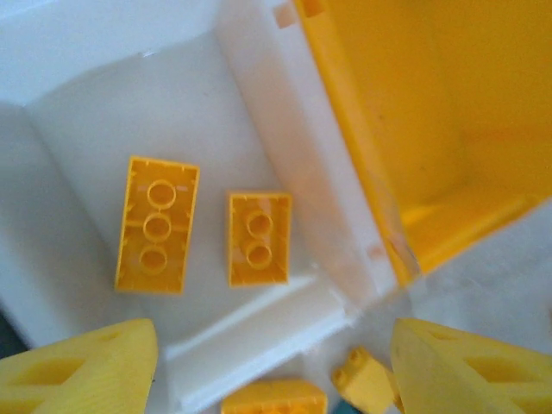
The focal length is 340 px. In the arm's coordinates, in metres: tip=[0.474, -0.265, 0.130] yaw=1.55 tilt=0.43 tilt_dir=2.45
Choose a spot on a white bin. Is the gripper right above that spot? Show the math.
White bin: at (95, 112)
Spot straight below the gripper: (227, 257)
Offset right in the image ≈ -0.062 m
Offset up in the image ≈ 0.073 m
Image right, in the arm's axes = (cos(yaw), sin(yaw)) = (cos(1.55), sin(1.55)) = (0.021, 1.000)
Image up, in the arm's axes = (-sin(yaw), cos(yaw)) = (-1.000, 0.021)
Move = offset right · image right + offset up · image up = -0.062 · (0.021, 1.000) + 0.073 · (-1.000, 0.021) = (-0.074, -0.060) m
Goal = tip + move = (0.474, -0.265) + (-0.074, -0.060) = (0.400, -0.325) m
Distance to move = √((-0.074)² + (-0.060)²) = 0.095 m
Lined up (within 0.02 m)? 0.095 ≥ 0.02, so no
